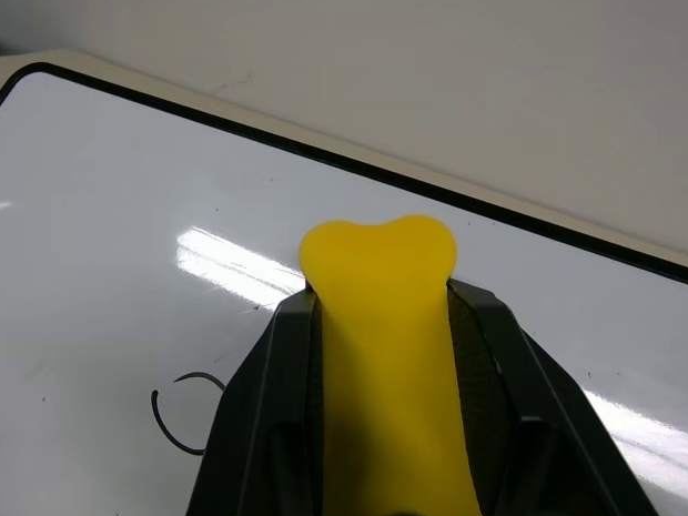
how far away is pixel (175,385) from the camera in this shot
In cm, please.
11.4 cm
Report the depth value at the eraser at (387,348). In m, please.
0.092 m
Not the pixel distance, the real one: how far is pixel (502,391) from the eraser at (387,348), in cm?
3.0 cm
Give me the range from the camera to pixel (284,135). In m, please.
0.138 m
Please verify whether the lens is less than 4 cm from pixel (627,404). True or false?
false
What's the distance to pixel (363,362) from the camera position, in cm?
9.1 cm
